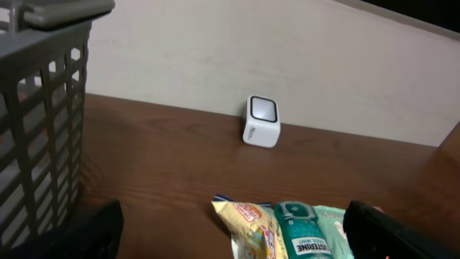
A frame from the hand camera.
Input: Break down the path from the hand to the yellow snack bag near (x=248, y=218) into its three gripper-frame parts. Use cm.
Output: right 2.1, then down 15.5, then forward 14.3
